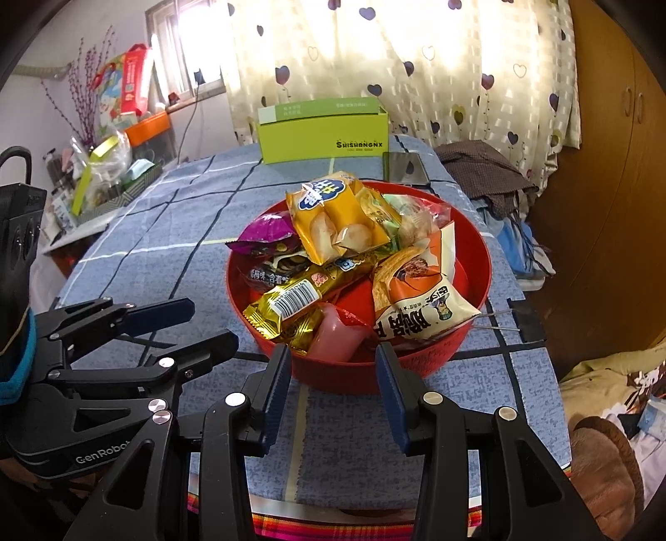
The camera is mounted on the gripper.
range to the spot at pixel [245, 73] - 53.8cm
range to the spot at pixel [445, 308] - 13.3cm
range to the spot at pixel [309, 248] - 15.5cm
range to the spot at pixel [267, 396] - 7.9cm
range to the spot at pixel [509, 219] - 56.8cm
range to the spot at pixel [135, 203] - 49.0cm
